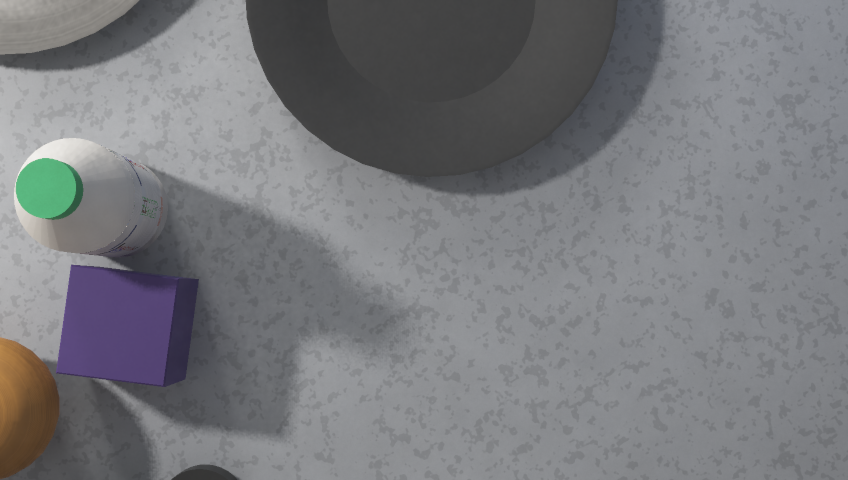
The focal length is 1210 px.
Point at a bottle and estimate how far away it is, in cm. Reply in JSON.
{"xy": [89, 200], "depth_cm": 61.8}
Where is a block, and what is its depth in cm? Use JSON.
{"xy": [127, 326], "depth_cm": 67.6}
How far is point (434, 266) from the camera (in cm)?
74.0
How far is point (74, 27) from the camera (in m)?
0.725
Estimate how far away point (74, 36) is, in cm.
72.2
